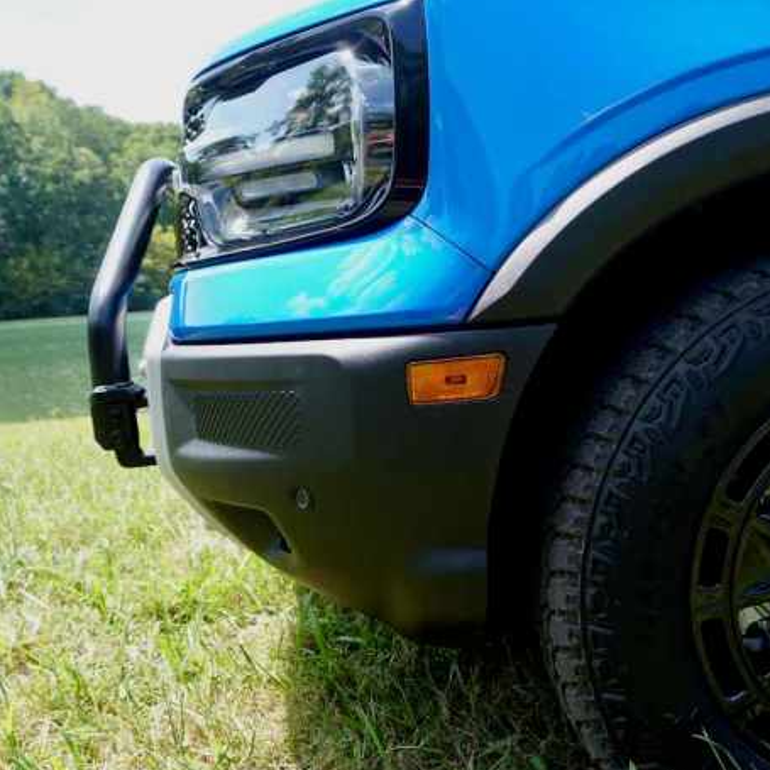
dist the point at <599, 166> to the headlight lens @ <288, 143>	0.38 meters
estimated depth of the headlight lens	1.36 meters
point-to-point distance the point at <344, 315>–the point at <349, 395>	0.09 meters
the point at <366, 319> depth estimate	1.25 meters
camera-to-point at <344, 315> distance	1.26 meters
